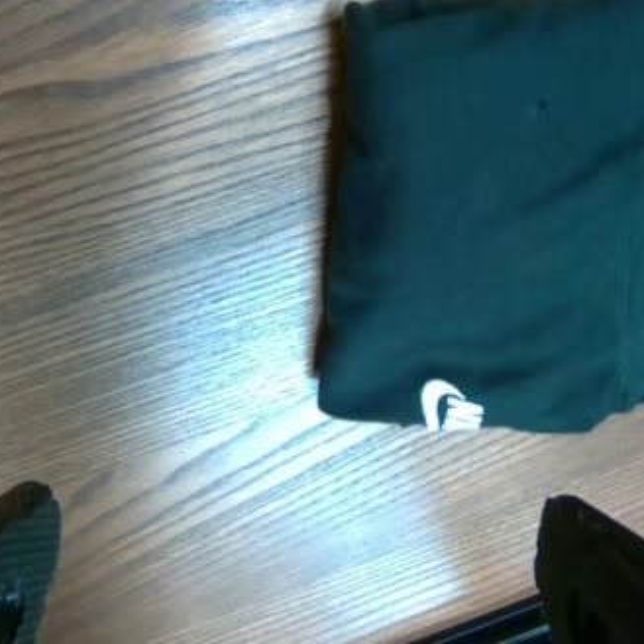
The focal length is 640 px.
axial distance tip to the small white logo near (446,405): 0.158 m
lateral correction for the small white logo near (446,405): right
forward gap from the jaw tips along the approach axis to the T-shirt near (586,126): 0.162 m
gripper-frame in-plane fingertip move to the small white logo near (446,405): 0.063 m to the right, then 0.095 m down
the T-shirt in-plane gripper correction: 0.102 m to the right, then 0.025 m up
